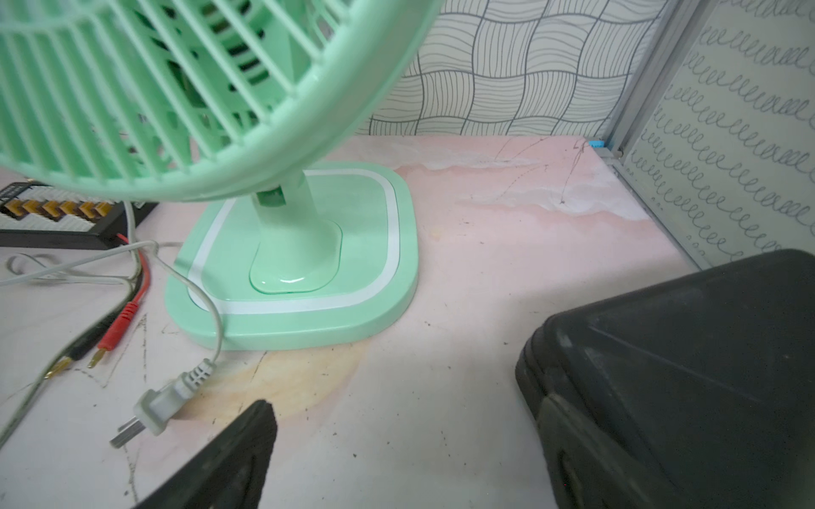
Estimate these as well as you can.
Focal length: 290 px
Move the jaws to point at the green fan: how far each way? Correction is 6.3 cm left and 8.7 cm up.
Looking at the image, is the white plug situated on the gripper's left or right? Hmm, left.
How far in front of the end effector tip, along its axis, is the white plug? Looks like 3.9 cm.
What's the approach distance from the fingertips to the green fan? 1.9 cm or so.
